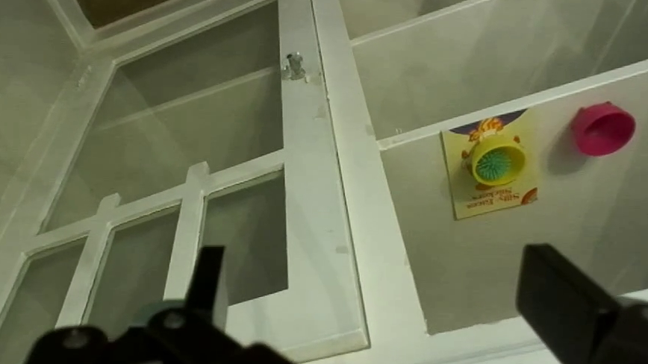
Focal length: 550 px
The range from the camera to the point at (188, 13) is 115.3 centimeters.
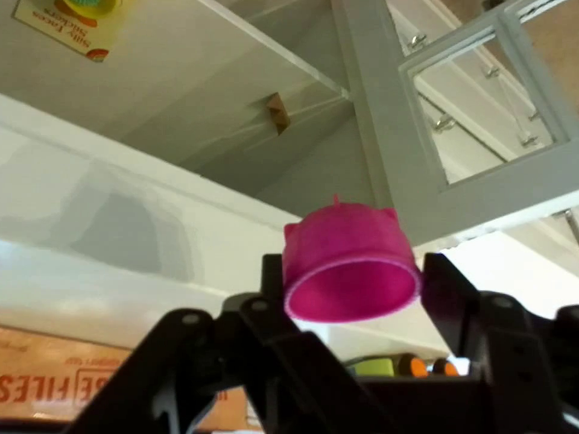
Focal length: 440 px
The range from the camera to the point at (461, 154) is 77.4 centimeters.
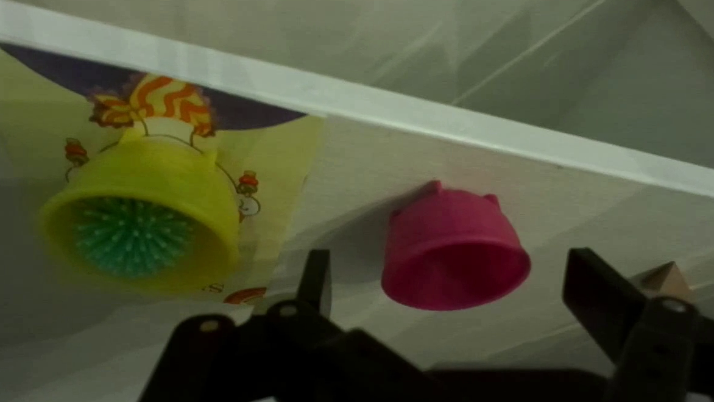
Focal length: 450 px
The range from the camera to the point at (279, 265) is 22.5 centimeters.
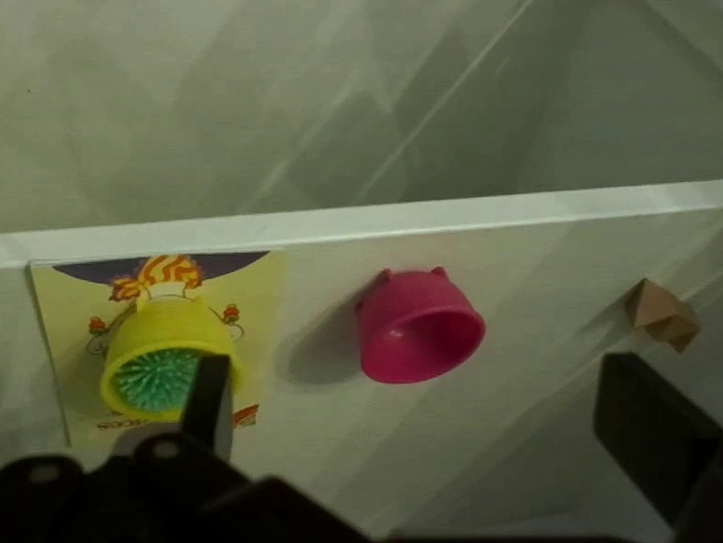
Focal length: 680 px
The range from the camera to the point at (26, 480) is 9.9 centimeters.
